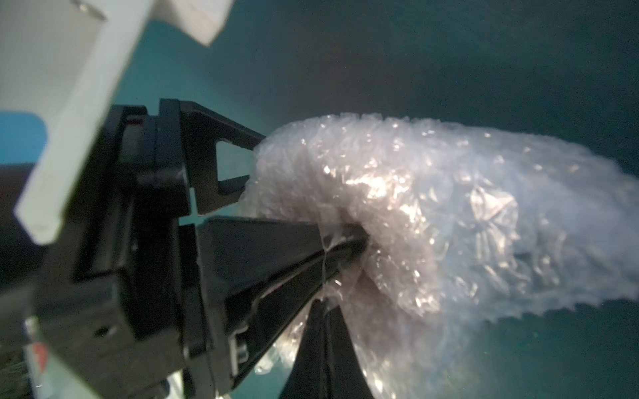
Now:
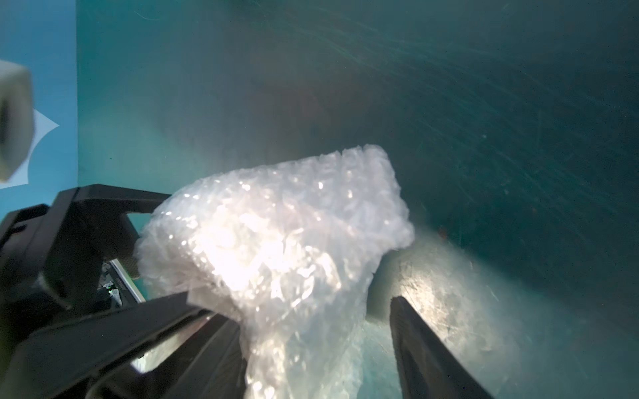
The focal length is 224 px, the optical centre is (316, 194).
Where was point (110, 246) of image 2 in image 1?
[196, 175]
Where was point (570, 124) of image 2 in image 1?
out of view
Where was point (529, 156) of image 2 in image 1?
out of view
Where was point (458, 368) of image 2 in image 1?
on the gripper
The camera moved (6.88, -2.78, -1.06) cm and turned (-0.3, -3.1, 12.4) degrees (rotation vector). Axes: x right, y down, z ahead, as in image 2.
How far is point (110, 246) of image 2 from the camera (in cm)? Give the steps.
Match in image 1: (196, 175)
Lens distortion: small
Without the rotation = (196, 175) rotated by (0.3, 3.1, -12.4) degrees = (210, 199)
Parallax in x = 210 - 110 = 100 px
Pixels from centre = 210 - 316 = -106 px
Depth = (focal length * move right - pixels from centre * move ahead) / parallax = (224 * 6.88 - (-106) * (-1.06)) / 100 = (1541.12 - 112.36) / 100 = 1428.76 / 100 = 14.3 cm
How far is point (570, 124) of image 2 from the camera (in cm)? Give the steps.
Match in image 1: out of view, so can't triangulate
Estimated depth ≈ 9.6 cm
